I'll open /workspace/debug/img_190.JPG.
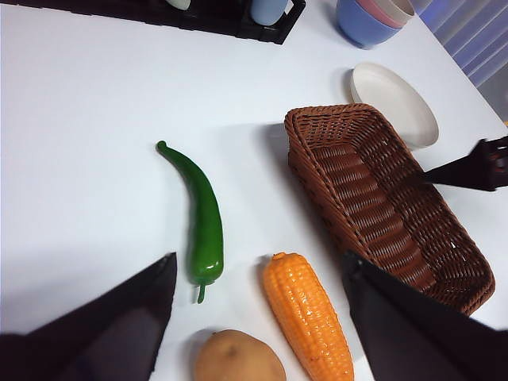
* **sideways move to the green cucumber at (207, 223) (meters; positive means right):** -0.051
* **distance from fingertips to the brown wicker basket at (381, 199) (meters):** 0.417
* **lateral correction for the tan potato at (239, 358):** left
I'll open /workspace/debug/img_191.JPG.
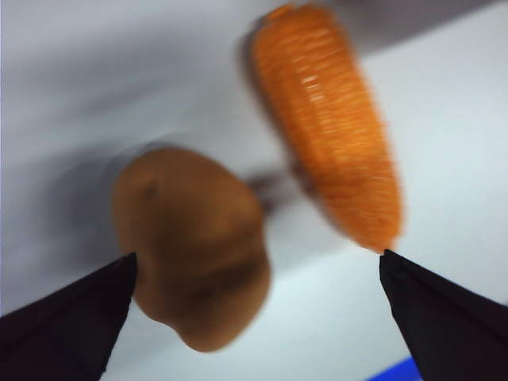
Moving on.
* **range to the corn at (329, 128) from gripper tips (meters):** 0.079
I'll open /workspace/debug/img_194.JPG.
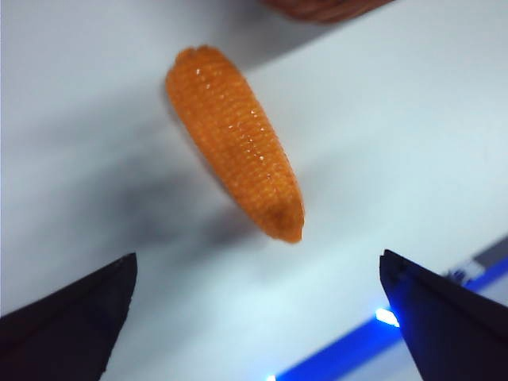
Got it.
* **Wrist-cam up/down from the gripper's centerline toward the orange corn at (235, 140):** up
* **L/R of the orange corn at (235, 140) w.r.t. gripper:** left
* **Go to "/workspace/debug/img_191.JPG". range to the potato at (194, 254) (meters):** 0.153
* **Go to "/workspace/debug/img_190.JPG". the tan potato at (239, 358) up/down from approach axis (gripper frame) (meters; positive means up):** -0.135
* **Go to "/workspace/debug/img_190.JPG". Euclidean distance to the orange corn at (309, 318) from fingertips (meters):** 0.209
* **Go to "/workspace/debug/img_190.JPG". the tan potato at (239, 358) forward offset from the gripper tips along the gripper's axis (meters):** 0.089
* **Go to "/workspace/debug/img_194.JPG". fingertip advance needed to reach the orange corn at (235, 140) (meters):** 0.096
